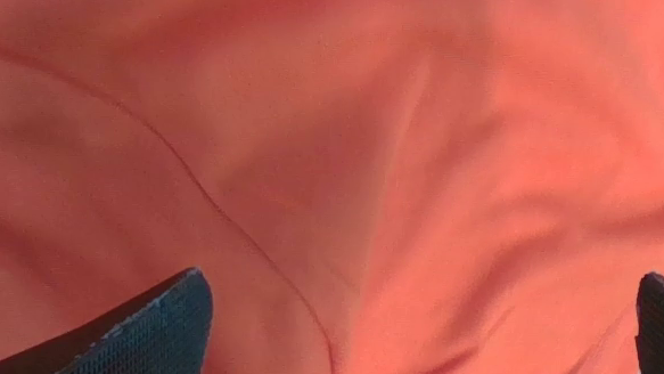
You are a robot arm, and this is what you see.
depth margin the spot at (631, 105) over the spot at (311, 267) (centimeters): 3.1
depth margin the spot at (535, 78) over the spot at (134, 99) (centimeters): 4.2
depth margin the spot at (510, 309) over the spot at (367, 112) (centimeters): 3.9
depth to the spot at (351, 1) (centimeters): 18.4
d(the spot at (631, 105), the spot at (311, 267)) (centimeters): 11.7
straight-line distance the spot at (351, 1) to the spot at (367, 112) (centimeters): 2.8
